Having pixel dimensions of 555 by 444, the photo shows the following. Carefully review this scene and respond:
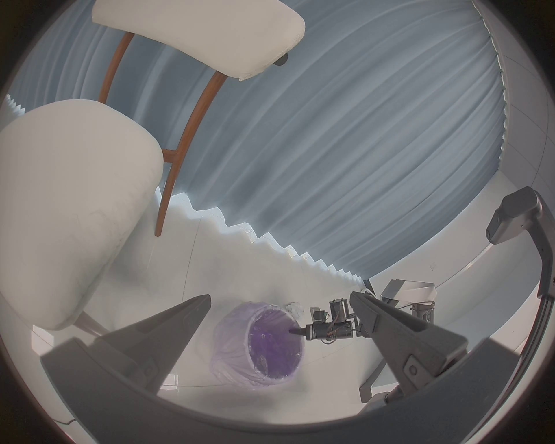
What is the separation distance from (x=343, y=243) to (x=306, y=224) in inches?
18.79

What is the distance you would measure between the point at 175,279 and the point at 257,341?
38.5 cm

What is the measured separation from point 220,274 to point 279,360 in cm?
42.9

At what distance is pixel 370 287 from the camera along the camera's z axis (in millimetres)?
1885

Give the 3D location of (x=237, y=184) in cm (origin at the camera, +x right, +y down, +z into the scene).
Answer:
(-20.7, -19.3, 74.2)

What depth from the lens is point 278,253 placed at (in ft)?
3.448

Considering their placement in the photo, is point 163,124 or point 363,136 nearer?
point 163,124

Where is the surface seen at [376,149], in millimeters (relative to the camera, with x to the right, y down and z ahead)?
(503, -370, 636)

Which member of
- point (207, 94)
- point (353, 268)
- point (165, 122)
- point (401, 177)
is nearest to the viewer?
point (207, 94)

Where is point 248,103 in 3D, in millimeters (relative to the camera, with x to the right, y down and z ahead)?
(-108, -440, 458)

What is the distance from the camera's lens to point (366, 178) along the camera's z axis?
0.729 meters

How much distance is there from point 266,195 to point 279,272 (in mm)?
492

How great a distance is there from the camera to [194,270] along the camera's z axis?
1.849 feet

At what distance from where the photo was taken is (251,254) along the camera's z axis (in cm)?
86.0

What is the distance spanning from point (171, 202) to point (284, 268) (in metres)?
0.782

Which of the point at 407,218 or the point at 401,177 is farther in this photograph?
the point at 407,218

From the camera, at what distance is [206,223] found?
0.758m

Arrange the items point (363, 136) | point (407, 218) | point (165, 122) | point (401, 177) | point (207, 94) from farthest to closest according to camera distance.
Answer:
point (407, 218)
point (401, 177)
point (363, 136)
point (165, 122)
point (207, 94)

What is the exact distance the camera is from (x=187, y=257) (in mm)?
572

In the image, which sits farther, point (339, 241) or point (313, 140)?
point (339, 241)

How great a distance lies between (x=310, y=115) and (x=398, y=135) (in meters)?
0.483

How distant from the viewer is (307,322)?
0.814m

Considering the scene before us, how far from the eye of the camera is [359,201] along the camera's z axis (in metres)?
0.885
